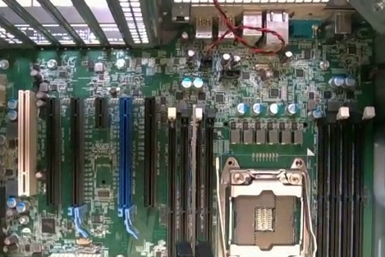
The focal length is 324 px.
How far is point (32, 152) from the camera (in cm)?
26.4
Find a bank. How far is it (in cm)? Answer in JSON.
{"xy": [190, 166], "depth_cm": 26.6}
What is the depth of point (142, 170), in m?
0.271
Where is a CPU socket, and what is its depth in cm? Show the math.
Position in the image: (264, 215)
Opposite edges: (219, 222), (308, 222)
Apparent size = 308 - 219 = 89 px
Physical size ≈ 7.4 cm
Depth = focal length * physical size / apparent size = 324 * 7.4 / 89 = 26.9 cm
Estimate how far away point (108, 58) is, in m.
0.271
